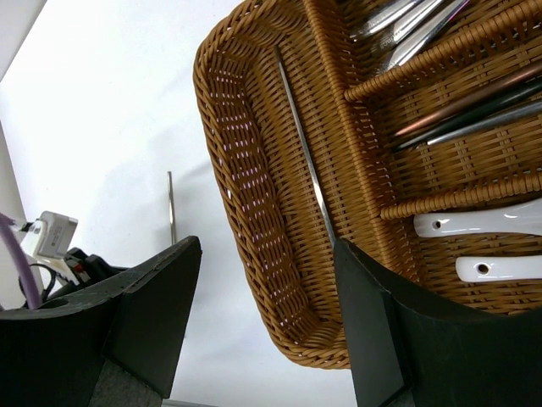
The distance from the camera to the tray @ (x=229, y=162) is 11.7 in.
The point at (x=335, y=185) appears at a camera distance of 11.5 in.
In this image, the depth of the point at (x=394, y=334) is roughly 2.7 in.
